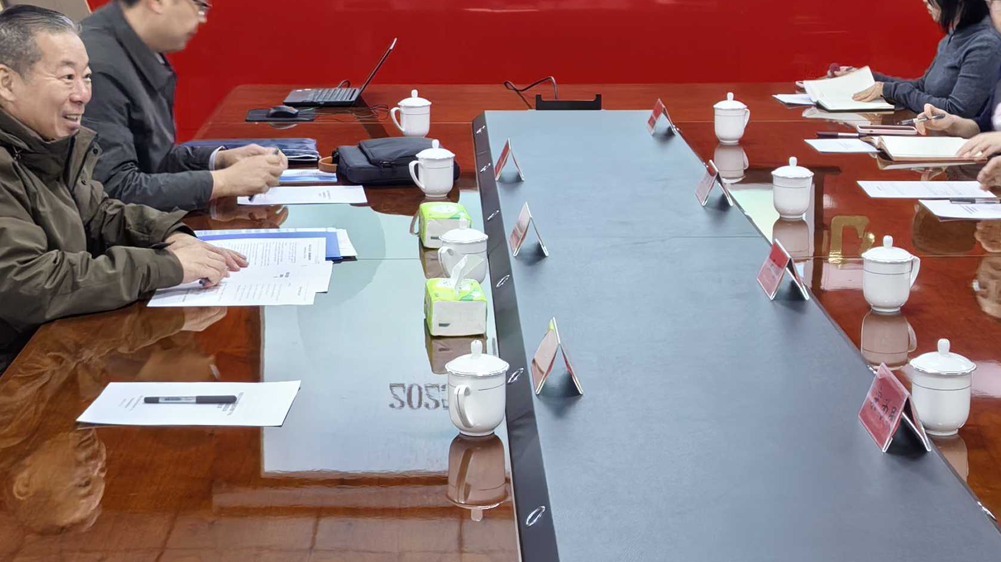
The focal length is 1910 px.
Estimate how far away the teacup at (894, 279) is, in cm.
340.1
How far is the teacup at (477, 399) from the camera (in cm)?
269.4
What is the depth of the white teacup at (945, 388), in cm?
273.1
